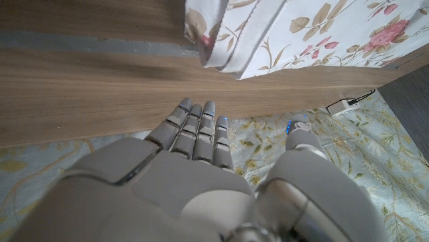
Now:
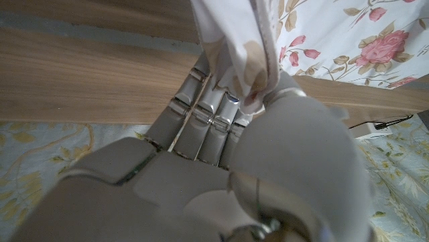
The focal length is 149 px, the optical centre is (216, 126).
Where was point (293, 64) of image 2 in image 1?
[313, 58]
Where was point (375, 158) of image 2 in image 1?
[349, 130]
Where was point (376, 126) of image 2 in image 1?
[349, 102]
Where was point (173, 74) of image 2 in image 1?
[195, 76]
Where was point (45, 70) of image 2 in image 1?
[52, 86]
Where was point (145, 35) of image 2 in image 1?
[179, 40]
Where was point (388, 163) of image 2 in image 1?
[359, 132]
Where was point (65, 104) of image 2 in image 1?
[65, 121]
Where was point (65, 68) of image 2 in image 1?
[78, 81]
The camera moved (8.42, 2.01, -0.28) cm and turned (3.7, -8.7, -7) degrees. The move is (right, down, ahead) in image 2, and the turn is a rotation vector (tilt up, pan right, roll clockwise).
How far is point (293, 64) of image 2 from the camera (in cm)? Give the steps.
Same point in image 1: (313, 58)
Lens distortion: small, but non-square pixels can throw off triangulation
Depth ≈ 22.5 cm
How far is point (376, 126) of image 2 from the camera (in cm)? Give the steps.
Same point in image 1: (349, 102)
Lens distortion: small
Without the rotation = (349, 102) rotated by (-3.7, 8.7, 7) degrees = (397, 129)
Shift in x = 397 - 376 = 21 px
Pixels from centre = 397 - 216 = 181 px
Depth = (focal length · move right - pixels from centre · move ahead) / shift = (149 · 8.42 - 181 · (-0.28)) / 21 = (1254.58 - (-50.68)) / 21 = 1305.26 / 21 = 62.2 cm
